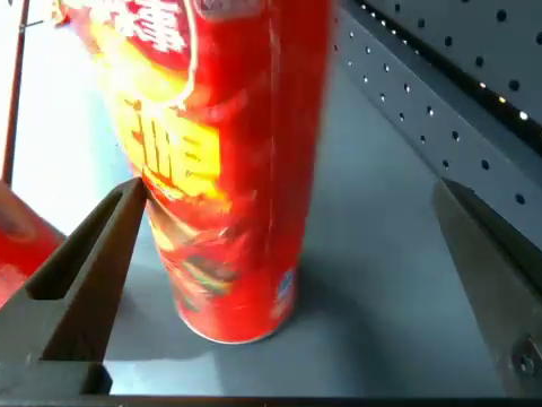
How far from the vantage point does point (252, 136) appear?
0.097 metres

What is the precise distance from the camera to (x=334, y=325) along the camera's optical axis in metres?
0.199

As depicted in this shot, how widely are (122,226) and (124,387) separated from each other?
13.1cm

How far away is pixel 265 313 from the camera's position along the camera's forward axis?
0.168 m

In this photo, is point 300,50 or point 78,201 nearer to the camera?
point 300,50

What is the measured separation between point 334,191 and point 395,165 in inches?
1.85

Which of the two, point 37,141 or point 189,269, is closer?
point 189,269

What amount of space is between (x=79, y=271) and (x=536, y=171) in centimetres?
19.8

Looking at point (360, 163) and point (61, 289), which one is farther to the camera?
point (360, 163)

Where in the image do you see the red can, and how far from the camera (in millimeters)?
[226,170], 103 millimeters

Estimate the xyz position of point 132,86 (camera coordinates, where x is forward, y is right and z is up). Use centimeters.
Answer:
(9.1, -3.5, 2.9)

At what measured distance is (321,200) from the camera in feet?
0.811

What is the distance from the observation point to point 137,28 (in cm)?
8.0

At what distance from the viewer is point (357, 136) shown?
0.907 ft

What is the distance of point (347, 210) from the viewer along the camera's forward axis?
240 millimetres

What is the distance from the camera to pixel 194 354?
20.0cm

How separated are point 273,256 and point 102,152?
0.723 ft

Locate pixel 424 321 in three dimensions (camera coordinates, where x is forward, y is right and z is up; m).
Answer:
(0.194, 0.079, -0.061)
